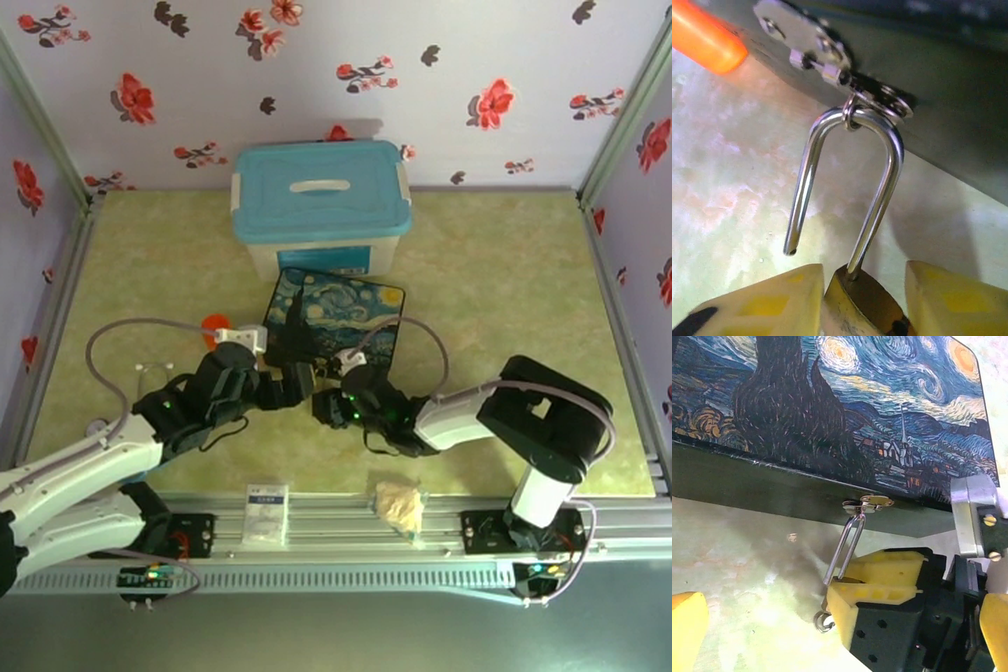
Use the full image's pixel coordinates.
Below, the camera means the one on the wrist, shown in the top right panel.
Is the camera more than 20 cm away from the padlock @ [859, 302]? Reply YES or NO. NO
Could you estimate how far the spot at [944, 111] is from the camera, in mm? about 45 mm
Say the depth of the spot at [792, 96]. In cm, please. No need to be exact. about 17 cm
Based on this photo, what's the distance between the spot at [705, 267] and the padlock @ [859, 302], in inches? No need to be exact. about 5 in
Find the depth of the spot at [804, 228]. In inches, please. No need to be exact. about 5 in
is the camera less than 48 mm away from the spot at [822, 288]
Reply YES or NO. NO
